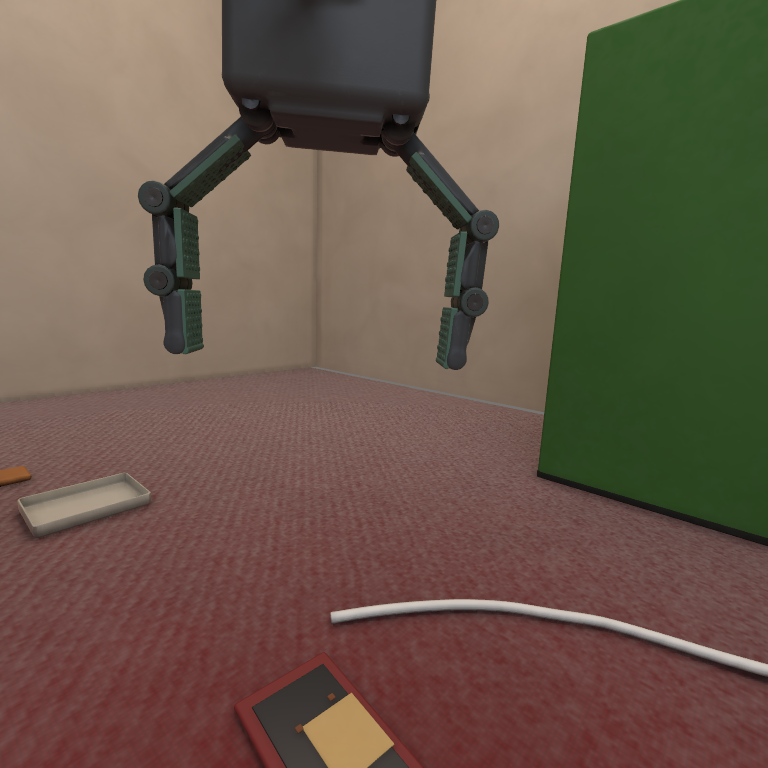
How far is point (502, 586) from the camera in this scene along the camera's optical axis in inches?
29.80

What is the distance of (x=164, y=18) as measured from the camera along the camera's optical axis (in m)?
2.059

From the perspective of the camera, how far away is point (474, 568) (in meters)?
0.805

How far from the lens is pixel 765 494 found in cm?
91.1

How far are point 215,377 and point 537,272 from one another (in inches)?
73.79

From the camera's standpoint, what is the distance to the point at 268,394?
7.123 feet

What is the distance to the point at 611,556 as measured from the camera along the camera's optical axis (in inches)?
33.93

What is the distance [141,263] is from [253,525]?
179.6 cm

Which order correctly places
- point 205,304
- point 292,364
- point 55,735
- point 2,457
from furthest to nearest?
point 292,364 → point 205,304 → point 2,457 → point 55,735

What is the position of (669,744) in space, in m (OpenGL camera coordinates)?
(0.331, -0.417, -0.492)

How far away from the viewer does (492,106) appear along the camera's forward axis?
2.014 metres

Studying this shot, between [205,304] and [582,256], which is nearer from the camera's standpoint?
[582,256]

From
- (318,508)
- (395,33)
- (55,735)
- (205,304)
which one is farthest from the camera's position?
(205,304)

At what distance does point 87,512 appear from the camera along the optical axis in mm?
904

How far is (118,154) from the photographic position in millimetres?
2005

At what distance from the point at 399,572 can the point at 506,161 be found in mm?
1932

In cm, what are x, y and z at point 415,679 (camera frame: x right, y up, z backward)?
(4.2, -39.2, -56.4)

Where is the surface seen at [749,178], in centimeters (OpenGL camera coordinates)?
(74.8, 42.1, -86.9)

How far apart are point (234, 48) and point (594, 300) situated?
108.9 cm

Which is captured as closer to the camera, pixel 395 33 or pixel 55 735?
pixel 395 33

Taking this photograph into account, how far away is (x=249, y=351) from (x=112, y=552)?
77.70 inches

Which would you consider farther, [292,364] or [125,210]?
[292,364]

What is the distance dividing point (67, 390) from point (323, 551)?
5.964ft
